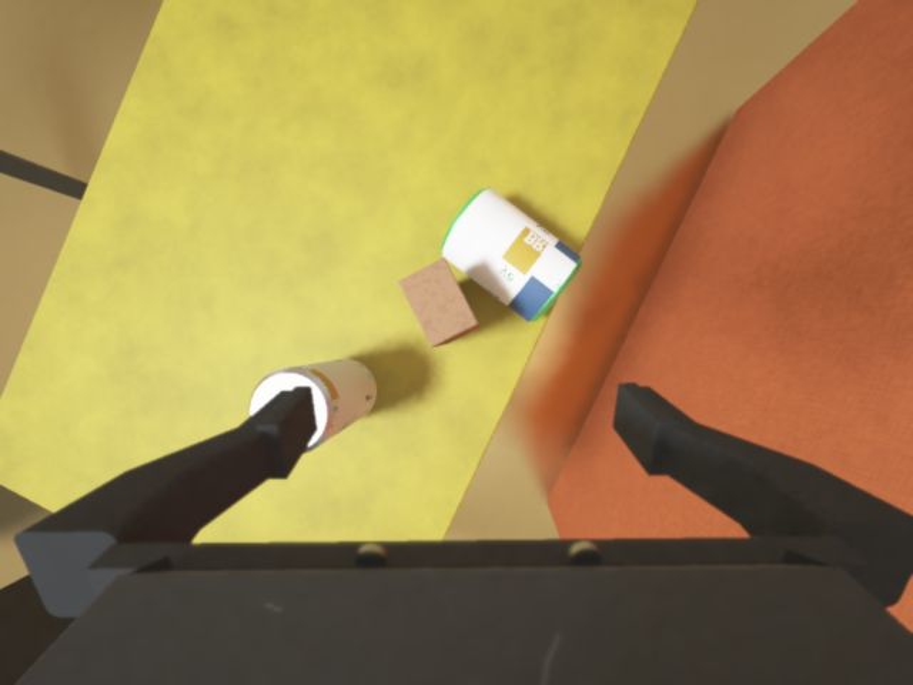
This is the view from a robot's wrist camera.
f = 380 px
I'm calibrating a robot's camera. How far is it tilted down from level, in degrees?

around 86°

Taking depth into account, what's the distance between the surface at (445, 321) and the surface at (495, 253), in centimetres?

around 8.6 cm

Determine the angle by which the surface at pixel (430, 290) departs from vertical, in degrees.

around 90°

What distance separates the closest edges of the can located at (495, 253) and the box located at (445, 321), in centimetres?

around 0.8 cm

